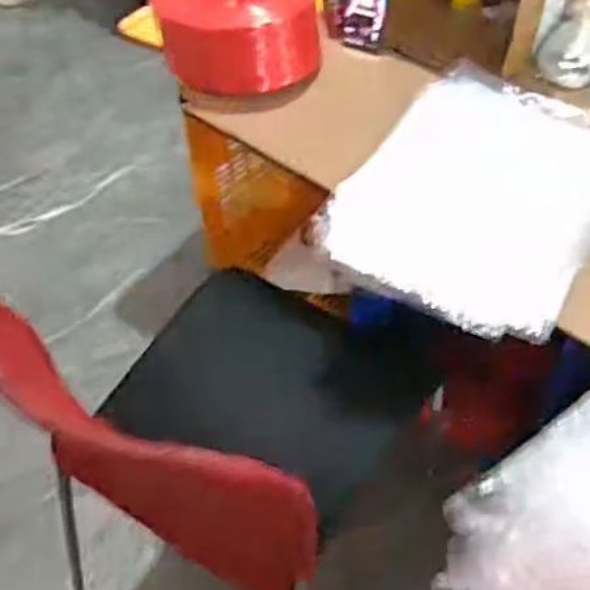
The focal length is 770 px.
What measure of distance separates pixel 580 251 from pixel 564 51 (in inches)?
18.95

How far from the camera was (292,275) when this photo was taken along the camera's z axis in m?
2.033

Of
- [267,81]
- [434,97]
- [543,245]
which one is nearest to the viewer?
[543,245]

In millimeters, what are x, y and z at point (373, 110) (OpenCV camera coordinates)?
(148, -350, 1444)

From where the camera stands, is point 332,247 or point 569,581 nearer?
point 569,581

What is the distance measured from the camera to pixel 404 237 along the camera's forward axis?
42.77 inches

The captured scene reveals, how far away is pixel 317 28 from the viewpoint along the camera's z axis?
138.6 centimetres

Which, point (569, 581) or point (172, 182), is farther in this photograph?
point (172, 182)

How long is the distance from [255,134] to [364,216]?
1.389ft

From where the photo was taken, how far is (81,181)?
233.2 centimetres

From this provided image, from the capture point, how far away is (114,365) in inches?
69.86

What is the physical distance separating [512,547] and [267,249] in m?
1.564

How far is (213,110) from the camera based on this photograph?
1410 mm

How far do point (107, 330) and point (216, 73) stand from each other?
0.718 m

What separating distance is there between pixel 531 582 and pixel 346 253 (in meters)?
0.637

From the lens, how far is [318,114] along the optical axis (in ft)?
4.735

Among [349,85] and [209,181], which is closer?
[349,85]

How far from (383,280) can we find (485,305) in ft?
0.469

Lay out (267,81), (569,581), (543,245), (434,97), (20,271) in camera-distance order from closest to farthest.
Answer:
(569,581) → (543,245) → (434,97) → (267,81) → (20,271)

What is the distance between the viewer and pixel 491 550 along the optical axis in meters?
0.522

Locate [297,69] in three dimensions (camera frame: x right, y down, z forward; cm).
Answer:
(0.4, -40.8, 138.5)

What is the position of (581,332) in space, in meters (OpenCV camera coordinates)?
(0.374, 0.050, 0.988)

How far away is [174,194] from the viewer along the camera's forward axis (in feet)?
8.039
